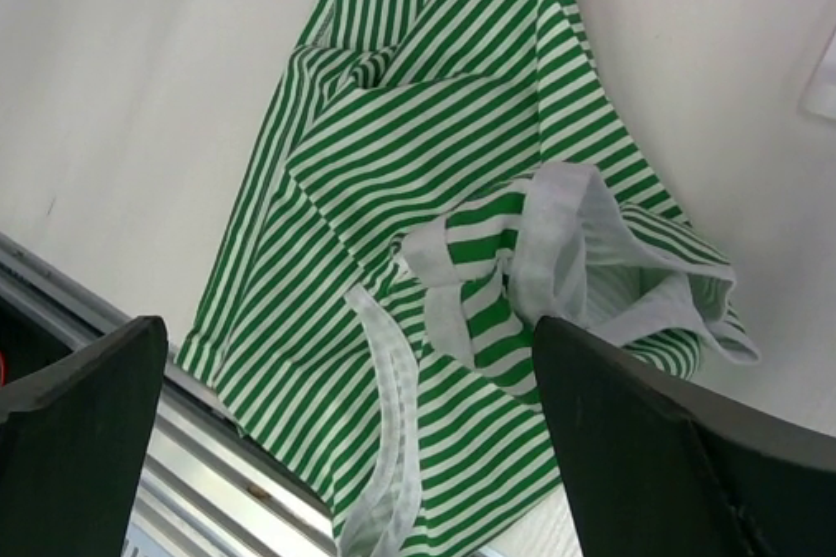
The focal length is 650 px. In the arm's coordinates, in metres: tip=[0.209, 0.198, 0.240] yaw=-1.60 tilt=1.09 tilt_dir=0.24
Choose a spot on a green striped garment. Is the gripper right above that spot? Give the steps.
Green striped garment: pixel (438, 76)
Spot straight below the gripper: (543, 343)
Error right in the image: about -0.043 m
Error up in the image: about 0.148 m
Image right, in the arm's axes = (cos(yaw), sin(yaw)) = (cos(-1.60), sin(-1.60)) = (-0.029, -1.000)
Image up, in the arm's axes = (-sin(yaw), cos(yaw)) = (1.000, -0.029)
Move = error right * image right + error up * image up = -0.043 * (-0.029, -1.000) + 0.148 * (1.000, -0.029) = (0.149, 0.039) m
Target = tip + move = (0.209, 0.198) + (0.149, 0.039) = (0.358, 0.237) m
Length of the move = sqrt(0.149^2 + 0.039^2) = 0.154 m
Lined up (within 0.02 m)? 0.154 >= 0.02, so no
